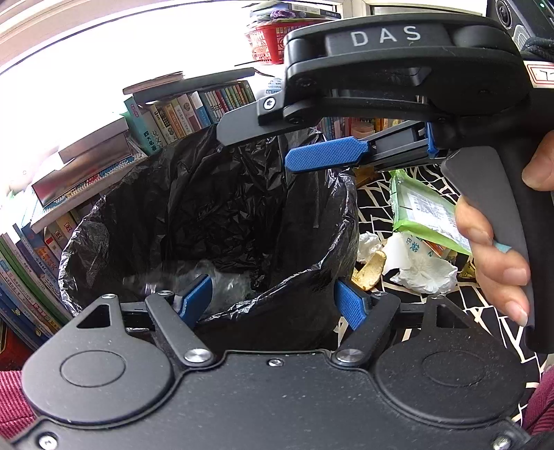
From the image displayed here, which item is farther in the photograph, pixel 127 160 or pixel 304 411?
pixel 127 160

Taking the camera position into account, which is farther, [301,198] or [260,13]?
[260,13]

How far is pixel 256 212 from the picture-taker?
1.172 feet

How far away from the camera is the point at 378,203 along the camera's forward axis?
0.555 m

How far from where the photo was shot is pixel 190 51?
1.546 ft

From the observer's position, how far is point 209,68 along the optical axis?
1.705 ft

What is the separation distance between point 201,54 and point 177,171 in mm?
359

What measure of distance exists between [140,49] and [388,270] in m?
0.644

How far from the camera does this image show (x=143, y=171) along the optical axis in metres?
0.290

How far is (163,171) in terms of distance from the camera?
0.306 m

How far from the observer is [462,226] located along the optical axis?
0.095 m

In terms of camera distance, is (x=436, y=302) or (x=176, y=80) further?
(x=176, y=80)

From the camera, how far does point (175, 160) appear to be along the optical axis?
0.311m

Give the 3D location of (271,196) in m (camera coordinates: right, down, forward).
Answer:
(-0.002, -0.030, 0.333)

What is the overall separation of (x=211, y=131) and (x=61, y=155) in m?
0.204

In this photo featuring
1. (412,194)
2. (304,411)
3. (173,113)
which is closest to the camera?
(304,411)

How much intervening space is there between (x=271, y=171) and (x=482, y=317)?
405mm

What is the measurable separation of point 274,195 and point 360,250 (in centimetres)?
18.7

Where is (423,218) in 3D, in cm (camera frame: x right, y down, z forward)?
(24.5, -0.2, 37.5)

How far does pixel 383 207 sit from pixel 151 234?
18.52 inches

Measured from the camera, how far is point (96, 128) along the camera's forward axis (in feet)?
0.857

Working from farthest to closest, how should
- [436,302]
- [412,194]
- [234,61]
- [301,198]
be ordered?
[234,61]
[412,194]
[301,198]
[436,302]

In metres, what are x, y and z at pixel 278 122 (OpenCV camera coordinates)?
(0.002, -0.035, 0.090)
